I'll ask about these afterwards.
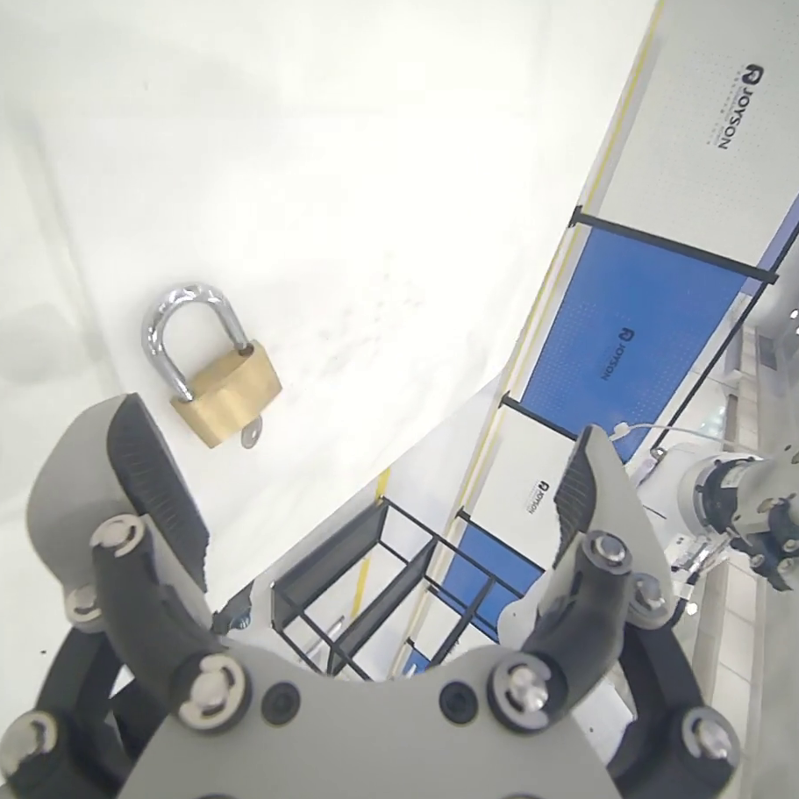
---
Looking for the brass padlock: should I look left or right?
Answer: left
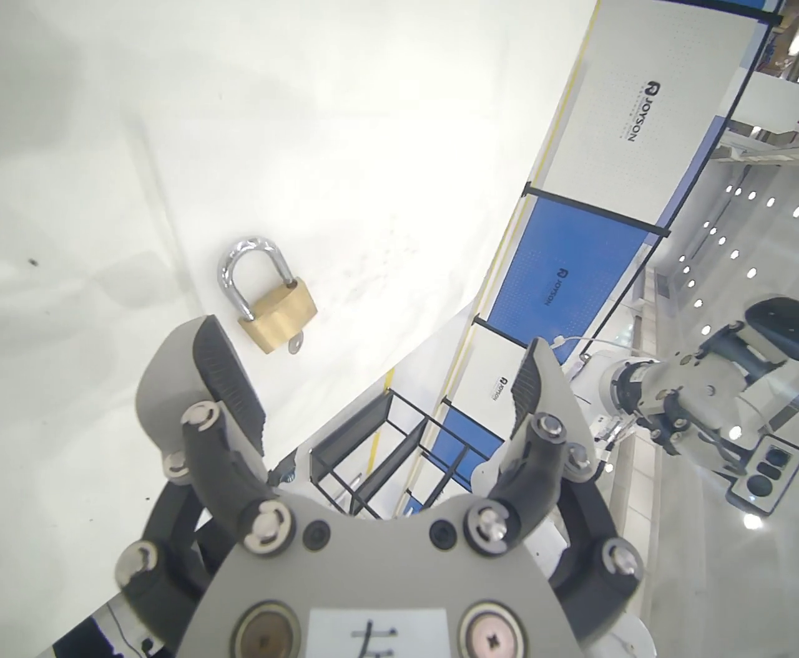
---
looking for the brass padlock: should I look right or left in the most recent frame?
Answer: left
